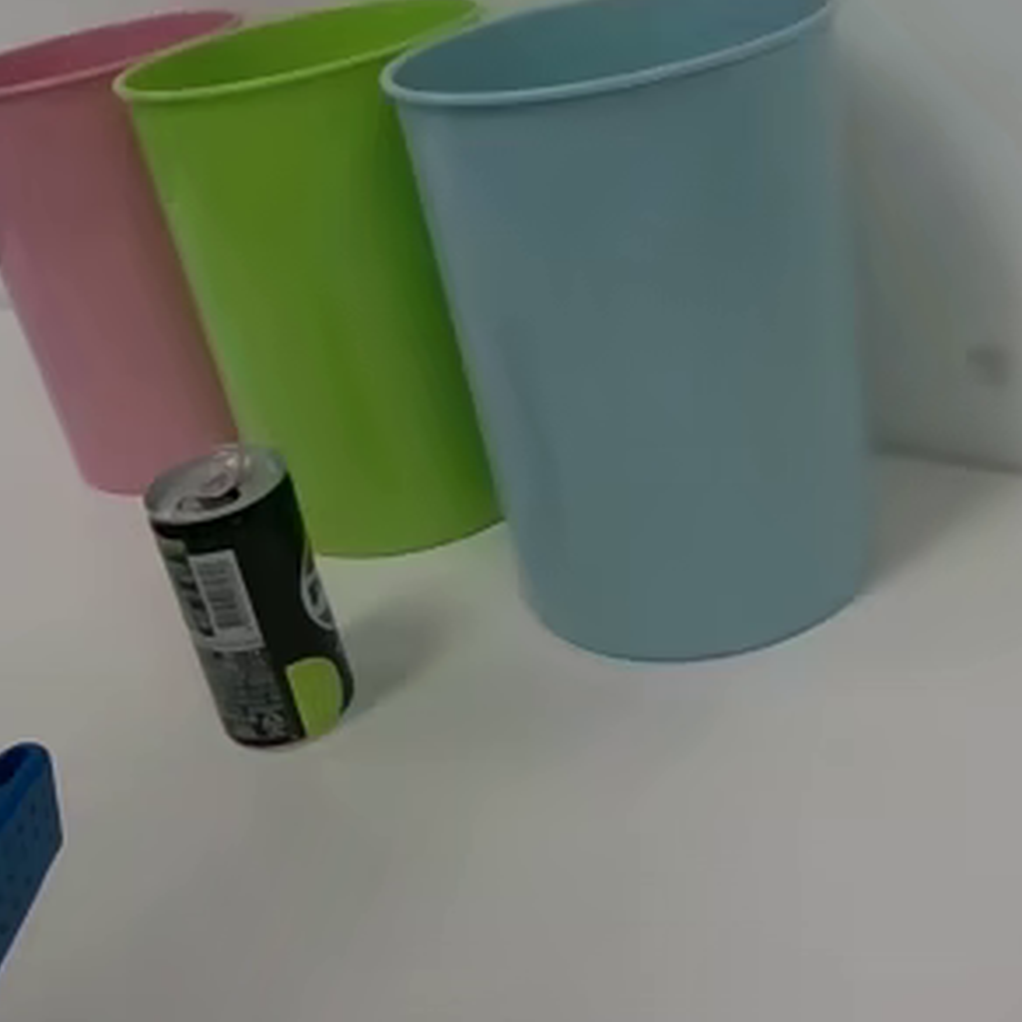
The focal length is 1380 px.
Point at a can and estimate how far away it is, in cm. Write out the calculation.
Pixel: (253, 600)
Endpoints: (203, 455), (307, 738)
Size in pixels = √((307 - 203)² + (738 - 455)²) = 302 px
Physical size ≈ 11.2 cm
Depth = focal length · physical size / size in pixels = 1380 · 11.2 / 302 = 51.2 cm
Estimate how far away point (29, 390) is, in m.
0.910
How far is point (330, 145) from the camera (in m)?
0.547
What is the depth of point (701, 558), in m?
0.498
